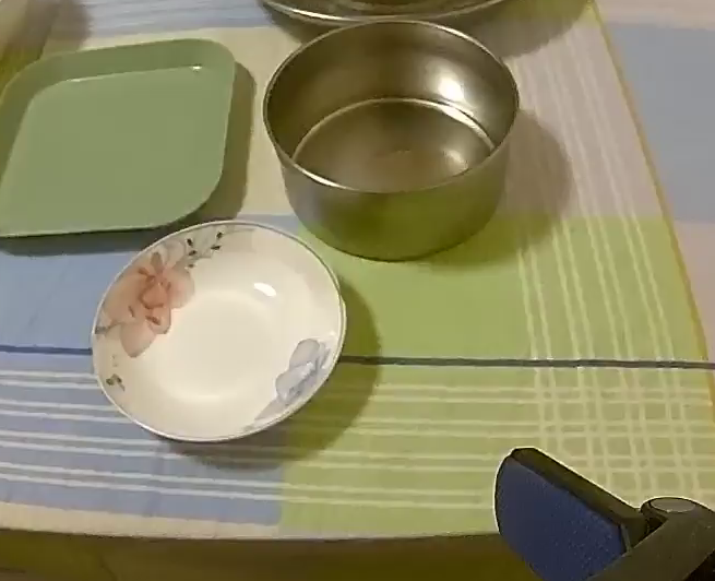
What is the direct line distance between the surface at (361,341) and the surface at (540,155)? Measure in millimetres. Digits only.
135
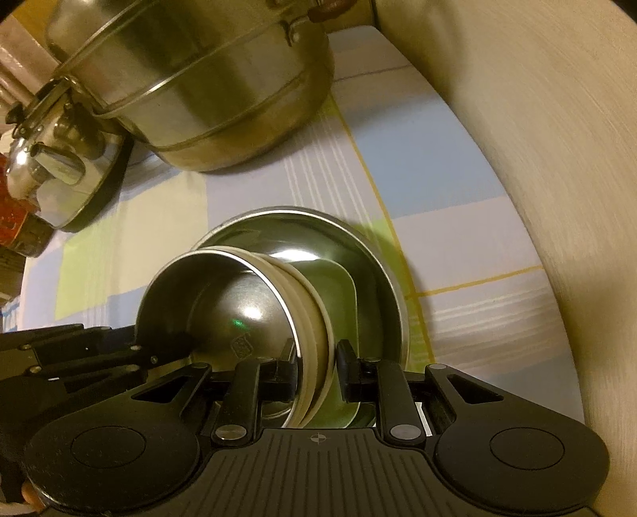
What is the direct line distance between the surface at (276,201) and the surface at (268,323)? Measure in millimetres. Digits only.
164
